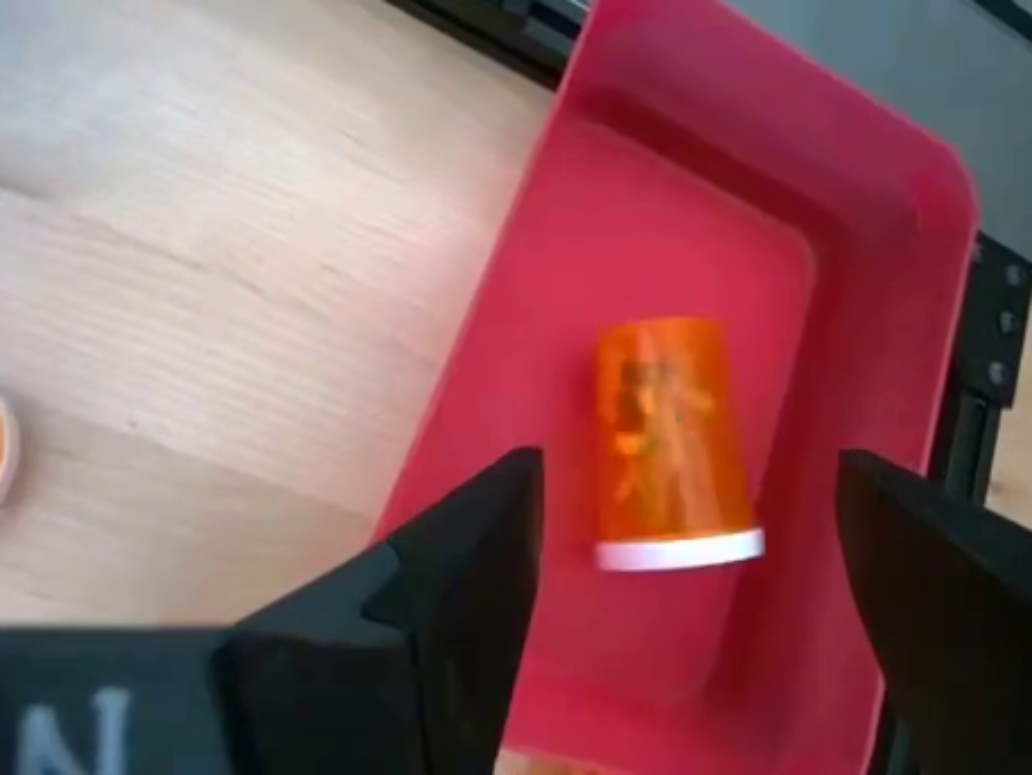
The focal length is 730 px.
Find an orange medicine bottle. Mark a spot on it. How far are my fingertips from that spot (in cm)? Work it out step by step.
Where the fingertips would meet: at (689, 492), depth ≈ 10.9 cm
Orange medicine bottle: at (678, 523), depth ≈ 19.7 cm
Ahead = object depth − fingertip depth = 19.7 − 10.9 = 8.8 cm
Right of the fingertips ≈ 0.5 cm
Down from the fingertips ≈ 2.3 cm
Straight-line distance = √(ahead² + right² + down²) = √(8.8² + 0.5² + 2.3²) = 9.1 cm
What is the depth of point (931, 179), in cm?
21.8
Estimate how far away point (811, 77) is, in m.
0.204
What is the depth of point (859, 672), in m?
0.191
